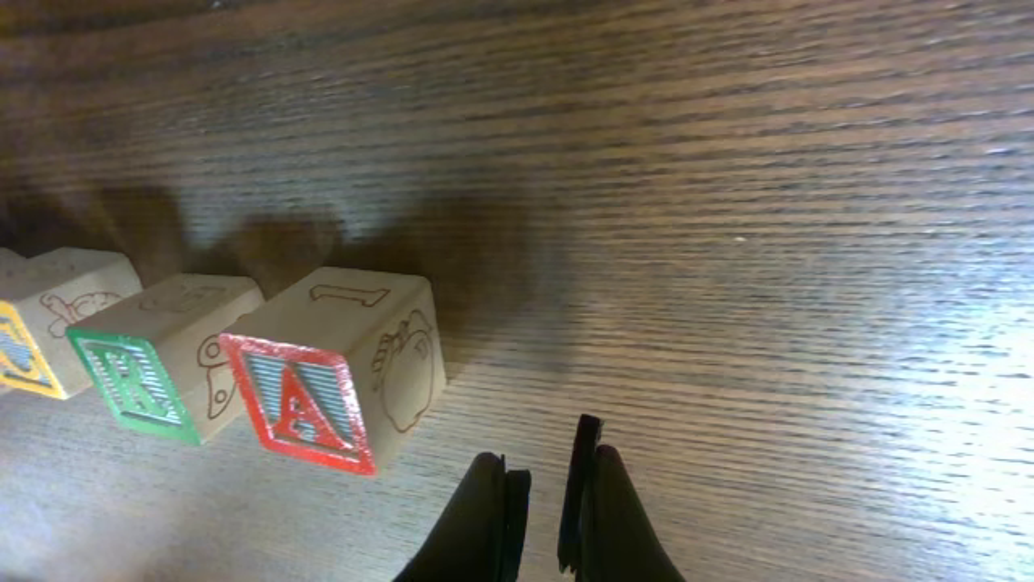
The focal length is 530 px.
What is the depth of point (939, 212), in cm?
7.5
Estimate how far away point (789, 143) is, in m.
0.077
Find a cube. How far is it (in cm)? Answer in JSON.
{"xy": [70, 282], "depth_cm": 13.4}
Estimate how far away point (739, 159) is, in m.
0.081
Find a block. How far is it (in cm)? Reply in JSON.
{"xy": [335, 348], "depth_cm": 9.1}
